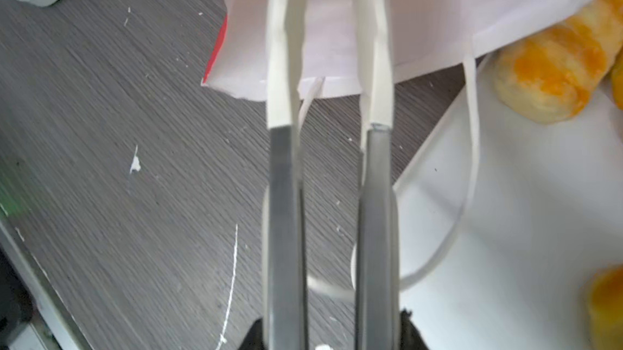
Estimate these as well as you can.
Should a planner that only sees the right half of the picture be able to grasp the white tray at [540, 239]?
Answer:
yes
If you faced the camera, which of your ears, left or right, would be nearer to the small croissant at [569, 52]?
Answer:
left
